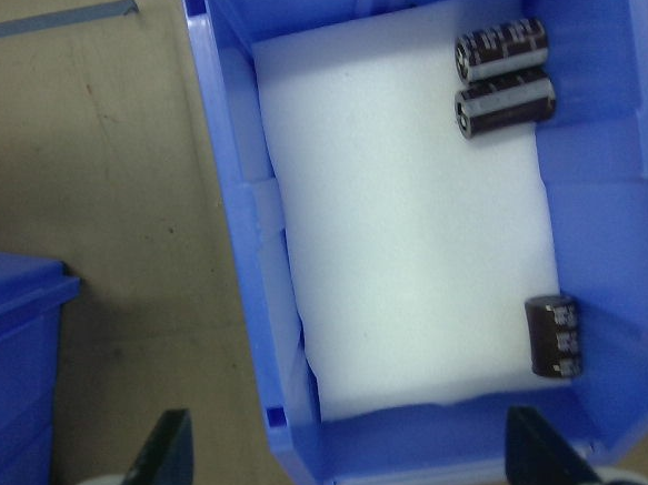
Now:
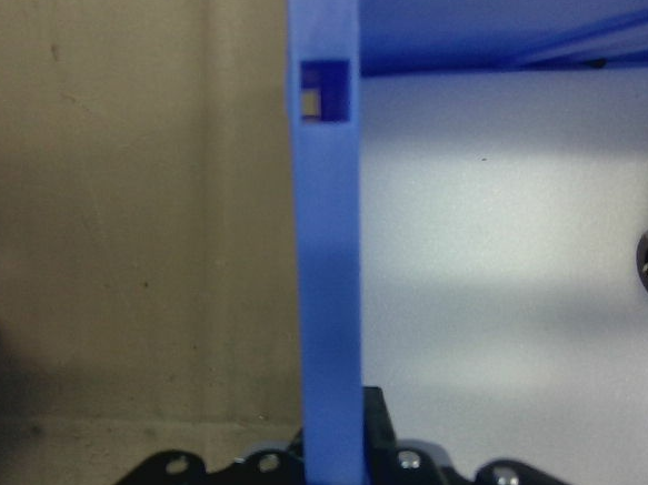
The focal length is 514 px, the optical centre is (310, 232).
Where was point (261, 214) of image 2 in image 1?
hidden
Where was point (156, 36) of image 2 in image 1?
[148, 63]
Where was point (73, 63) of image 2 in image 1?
[101, 93]
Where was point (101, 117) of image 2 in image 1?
[124, 123]
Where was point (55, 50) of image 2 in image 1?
[89, 87]
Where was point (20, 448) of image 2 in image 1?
[108, 369]
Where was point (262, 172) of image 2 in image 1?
hidden
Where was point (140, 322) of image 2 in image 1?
[173, 259]
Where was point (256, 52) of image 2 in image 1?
hidden
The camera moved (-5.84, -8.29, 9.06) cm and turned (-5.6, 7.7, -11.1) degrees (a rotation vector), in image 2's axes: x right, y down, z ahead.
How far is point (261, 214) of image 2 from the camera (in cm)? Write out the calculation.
Same point in image 1: hidden, so can't triangulate
Estimated depth ≈ 24.5 cm
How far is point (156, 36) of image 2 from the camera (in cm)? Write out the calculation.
Same point in image 1: (148, 63)
Lens distortion: small
With the camera's turn undone = (148, 63) rotated by (5.6, -7.7, 11.1) degrees = (105, -43)
Shift in y = -43 - 36 = -79 px
Pixels from centre = -43 - 232 = -275 px
Depth = (focal length × move down - pixels from centre × move ahead) / shift = (514 × (-8.29) - (-275) × 9.06) / (-79) = (-4261.06 - (-2491.5)) / (-79) = -1769.56 / (-79) = 22.4 cm
